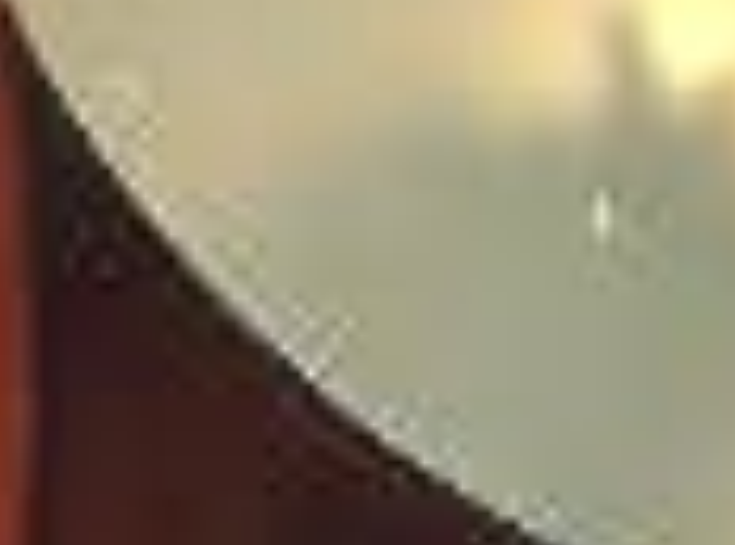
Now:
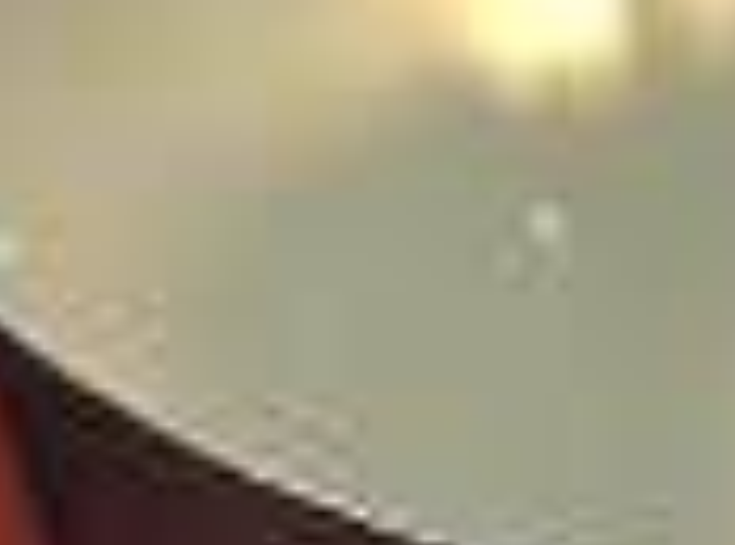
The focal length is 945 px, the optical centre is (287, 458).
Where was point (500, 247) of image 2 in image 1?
[566, 226]
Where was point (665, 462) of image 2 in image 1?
[637, 457]
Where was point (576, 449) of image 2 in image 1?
[564, 421]
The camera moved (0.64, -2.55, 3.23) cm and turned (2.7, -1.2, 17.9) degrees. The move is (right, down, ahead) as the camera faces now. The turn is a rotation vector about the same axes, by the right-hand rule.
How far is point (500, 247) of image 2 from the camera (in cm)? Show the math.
Match in image 1: (566, 226)
Lens distortion: too large to triangulate
Estimated depth ≈ 27.5 cm
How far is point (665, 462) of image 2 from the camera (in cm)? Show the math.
Match in image 1: (637, 457)
Lens distortion: too large to triangulate
Estimated depth ≈ 28.2 cm
